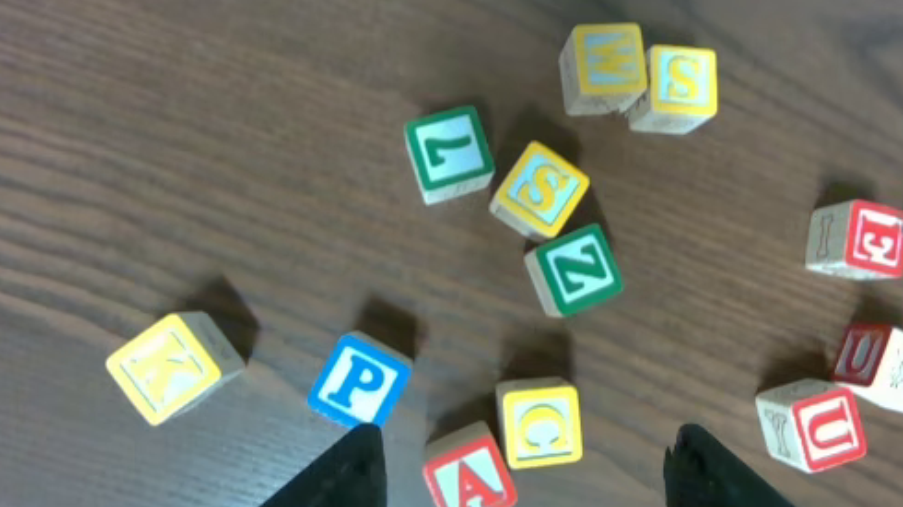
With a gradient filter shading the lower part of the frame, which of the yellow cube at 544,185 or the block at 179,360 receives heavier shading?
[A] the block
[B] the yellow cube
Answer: [A]
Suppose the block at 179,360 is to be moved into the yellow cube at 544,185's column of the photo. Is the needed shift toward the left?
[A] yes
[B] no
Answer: [B]
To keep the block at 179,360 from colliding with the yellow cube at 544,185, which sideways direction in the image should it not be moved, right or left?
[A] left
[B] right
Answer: [B]
